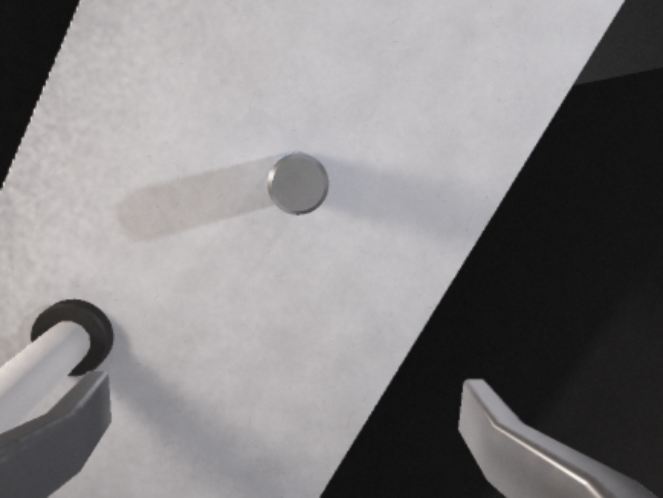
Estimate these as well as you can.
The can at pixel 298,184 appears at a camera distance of 39.9 centimeters.
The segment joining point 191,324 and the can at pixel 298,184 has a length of 25.6 centimeters.
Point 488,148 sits 54.4 centimeters from the camera.
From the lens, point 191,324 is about 55.7 centimeters away.
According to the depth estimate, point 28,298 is 53.2 centimeters from the camera.
